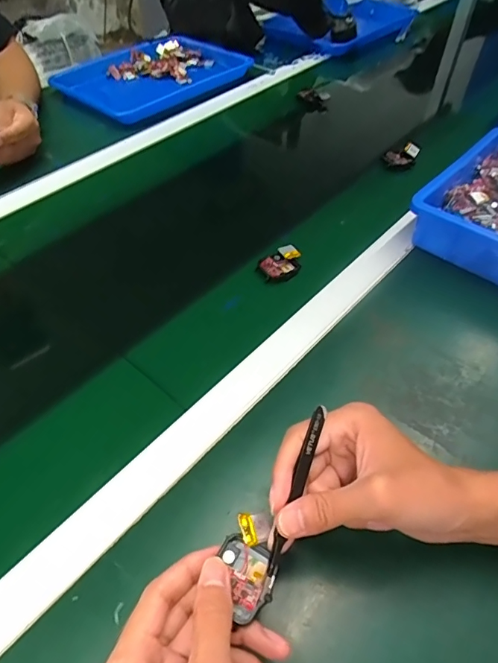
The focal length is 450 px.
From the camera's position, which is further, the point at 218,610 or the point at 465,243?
the point at 465,243

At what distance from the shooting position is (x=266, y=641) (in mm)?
257

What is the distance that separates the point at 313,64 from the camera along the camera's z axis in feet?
3.176

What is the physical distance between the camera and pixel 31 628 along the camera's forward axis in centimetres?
29.9

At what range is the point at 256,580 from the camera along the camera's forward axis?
0.266m

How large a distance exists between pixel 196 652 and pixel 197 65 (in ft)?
3.291

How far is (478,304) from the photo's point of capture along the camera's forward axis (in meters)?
0.500

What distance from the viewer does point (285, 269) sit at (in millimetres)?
519

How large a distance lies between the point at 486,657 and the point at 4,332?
1.107 meters

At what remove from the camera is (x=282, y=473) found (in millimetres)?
283

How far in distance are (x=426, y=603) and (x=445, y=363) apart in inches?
8.53

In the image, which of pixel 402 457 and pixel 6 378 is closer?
pixel 402 457

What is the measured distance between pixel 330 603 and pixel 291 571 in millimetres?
32

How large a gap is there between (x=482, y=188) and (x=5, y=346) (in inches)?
41.67

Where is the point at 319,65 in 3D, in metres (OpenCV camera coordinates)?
(0.151, -0.572, 0.974)

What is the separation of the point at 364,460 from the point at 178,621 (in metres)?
0.146

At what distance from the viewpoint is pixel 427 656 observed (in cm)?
29.2

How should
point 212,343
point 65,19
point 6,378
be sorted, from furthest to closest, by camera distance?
point 65,19, point 6,378, point 212,343

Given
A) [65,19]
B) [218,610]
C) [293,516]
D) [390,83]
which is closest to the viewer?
[218,610]

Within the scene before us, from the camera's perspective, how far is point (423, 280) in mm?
525

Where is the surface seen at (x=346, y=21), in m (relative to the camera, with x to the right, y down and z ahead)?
(0.206, -0.657, 0.962)

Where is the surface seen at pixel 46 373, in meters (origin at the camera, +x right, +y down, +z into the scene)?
(-0.466, 0.097, 1.045)

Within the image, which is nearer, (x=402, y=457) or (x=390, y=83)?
(x=402, y=457)
